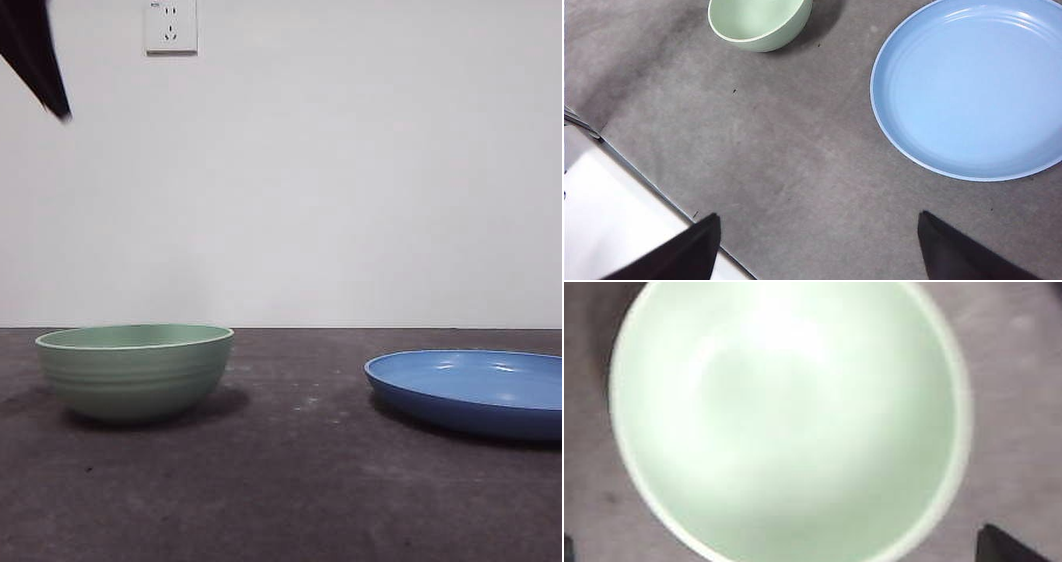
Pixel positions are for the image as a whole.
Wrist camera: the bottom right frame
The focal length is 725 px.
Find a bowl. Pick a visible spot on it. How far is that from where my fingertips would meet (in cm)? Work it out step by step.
Where the fingertips would meet: pixel (783, 550), depth ~ 12.3 cm
Bowl: pixel (790, 397), depth ~ 32.2 cm
Forward = object depth - fingertip depth = 32.2 - 12.3 = 19.9 cm
Right of the fingertips ~ 0.5 cm
Down from the fingertips ~ -2.0 cm
Straight-line distance = sqrt(forward**2 + right**2 + down**2) = sqrt(19.9**2 + 0.5**2 + (-2.0)**2) = 20.0 cm
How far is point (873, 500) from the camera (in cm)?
29.0
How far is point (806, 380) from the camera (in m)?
0.33
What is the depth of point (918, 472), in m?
0.29
